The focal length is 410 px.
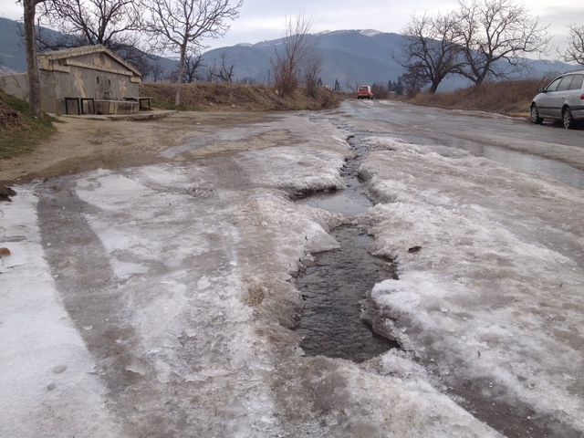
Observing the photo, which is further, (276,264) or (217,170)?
(217,170)

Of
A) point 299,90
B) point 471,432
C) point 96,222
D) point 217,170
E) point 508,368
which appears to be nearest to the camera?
point 471,432

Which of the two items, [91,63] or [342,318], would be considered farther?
[91,63]

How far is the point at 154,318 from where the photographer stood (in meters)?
2.49

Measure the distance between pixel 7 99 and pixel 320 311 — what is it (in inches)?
395

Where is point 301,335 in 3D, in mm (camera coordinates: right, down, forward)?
(60, 727, 2551)

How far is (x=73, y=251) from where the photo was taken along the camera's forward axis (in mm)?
3457

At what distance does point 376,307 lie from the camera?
281 centimetres

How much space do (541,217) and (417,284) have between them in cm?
222

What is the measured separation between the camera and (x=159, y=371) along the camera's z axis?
2.06 meters

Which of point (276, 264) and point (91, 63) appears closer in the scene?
point (276, 264)

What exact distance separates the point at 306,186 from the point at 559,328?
3.95 meters

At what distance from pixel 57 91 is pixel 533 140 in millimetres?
15303

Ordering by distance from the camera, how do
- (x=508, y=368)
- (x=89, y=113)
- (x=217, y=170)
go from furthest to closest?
(x=89, y=113) → (x=217, y=170) → (x=508, y=368)

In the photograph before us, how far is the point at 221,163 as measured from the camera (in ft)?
23.3

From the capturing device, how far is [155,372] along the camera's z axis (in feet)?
6.73

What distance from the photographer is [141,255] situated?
340 centimetres

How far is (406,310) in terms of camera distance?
265 cm

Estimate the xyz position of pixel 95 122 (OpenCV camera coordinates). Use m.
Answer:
(-5.98, -2.93, 12.41)

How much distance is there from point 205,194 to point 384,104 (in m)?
33.7

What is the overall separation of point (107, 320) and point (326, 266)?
5.84 feet

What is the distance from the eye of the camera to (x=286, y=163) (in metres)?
7.15

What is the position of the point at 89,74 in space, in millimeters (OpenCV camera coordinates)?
(-8033, -5749, 16234)
